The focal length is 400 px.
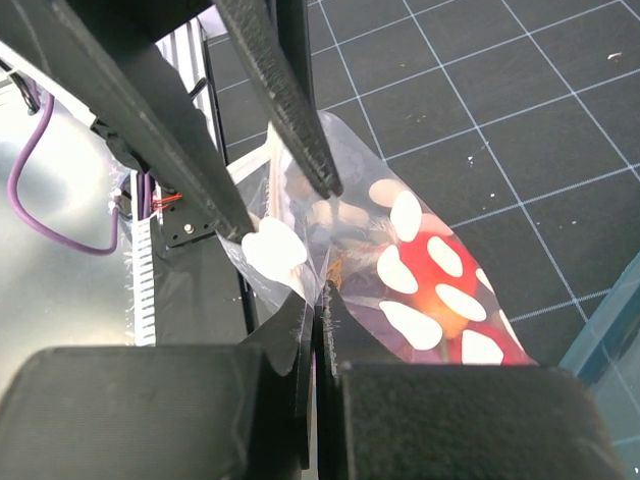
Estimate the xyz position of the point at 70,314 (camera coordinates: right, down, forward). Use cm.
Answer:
(-29.6, 8.8, 47.1)

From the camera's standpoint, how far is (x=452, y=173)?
425mm

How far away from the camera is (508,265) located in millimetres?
373

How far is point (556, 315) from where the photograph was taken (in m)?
0.345

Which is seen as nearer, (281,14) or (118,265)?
(281,14)

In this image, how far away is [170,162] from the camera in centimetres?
9.5

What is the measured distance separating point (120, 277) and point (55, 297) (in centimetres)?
9.2

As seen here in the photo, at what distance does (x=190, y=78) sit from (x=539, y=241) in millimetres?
516

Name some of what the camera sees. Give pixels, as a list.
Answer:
- glossy red toy tomato [435,286]

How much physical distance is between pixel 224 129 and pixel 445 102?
28.5 cm

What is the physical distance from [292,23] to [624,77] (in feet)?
1.512

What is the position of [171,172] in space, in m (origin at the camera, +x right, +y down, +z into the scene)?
(-0.036, -0.016, 0.097)

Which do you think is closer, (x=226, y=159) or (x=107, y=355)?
(x=107, y=355)

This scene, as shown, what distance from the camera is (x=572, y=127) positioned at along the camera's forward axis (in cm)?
41.1

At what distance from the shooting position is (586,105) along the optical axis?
418mm

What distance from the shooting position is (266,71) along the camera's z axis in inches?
3.52

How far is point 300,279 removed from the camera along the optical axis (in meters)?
0.118

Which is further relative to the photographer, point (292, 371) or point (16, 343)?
point (16, 343)
